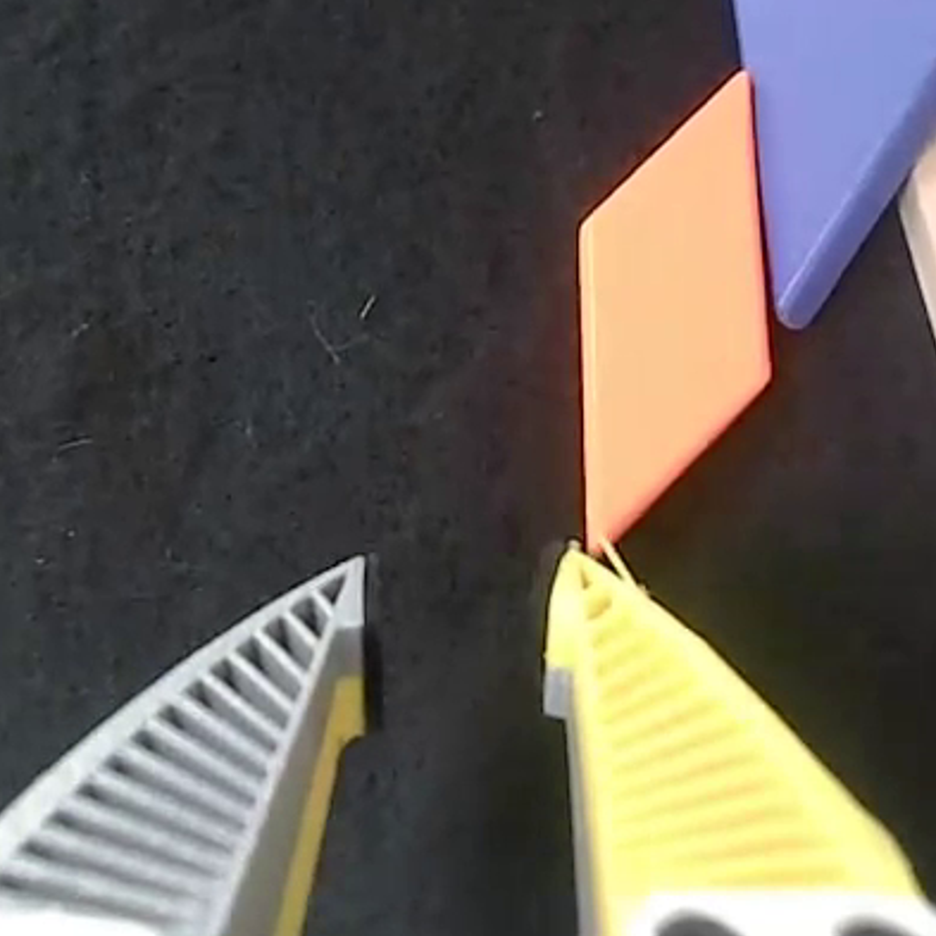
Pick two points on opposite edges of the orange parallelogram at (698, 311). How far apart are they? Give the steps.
True span ≈ 2.6 cm
Opposite edges: (581, 313), (765, 310)
Span in the image = √((765 - 581)² + (313 - 310)²) = 184 px
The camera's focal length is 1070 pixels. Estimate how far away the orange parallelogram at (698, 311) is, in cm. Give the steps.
Depth = focal length × true span / span in the image = 1070 × 2.6 / 184 = 15.1 cm
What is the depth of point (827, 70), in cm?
14.6
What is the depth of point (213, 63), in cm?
17.7
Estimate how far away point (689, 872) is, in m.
0.09
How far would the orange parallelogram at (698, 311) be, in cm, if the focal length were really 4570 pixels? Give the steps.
Depth = focal length × true span / span in the image = 4570 × 2.6 / 184 = 64.6 cm
